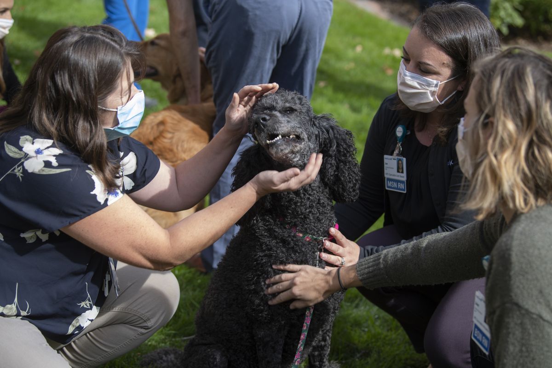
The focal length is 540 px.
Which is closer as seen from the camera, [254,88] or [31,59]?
[254,88]

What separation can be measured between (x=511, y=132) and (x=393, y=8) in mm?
9952

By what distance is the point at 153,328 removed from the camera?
2514 mm

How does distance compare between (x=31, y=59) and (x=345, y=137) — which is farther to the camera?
(x=31, y=59)

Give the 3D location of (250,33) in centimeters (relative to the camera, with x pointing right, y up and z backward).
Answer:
(-14, 83, -299)

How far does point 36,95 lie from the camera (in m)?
1.90

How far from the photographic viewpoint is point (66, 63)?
1.84m

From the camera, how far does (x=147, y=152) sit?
243cm

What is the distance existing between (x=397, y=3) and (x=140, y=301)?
9.97 meters

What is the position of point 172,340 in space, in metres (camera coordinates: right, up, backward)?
(-0.56, -0.85, -2.92)

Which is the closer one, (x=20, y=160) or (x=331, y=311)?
(x=20, y=160)

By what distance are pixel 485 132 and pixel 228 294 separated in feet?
3.99

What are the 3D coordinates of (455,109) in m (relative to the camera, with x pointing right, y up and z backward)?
(0.81, 0.34, -2.44)

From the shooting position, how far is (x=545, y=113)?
1471 millimetres

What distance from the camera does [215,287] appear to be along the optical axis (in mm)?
2305

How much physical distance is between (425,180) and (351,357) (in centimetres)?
105

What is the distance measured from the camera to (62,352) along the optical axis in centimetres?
236

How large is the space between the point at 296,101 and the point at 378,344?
152cm

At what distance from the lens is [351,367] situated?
2766 millimetres

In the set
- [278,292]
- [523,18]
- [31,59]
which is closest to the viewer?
[278,292]

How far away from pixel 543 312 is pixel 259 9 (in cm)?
215

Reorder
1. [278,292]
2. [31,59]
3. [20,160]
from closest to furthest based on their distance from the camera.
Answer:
[20,160], [278,292], [31,59]

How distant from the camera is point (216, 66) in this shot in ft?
10.6
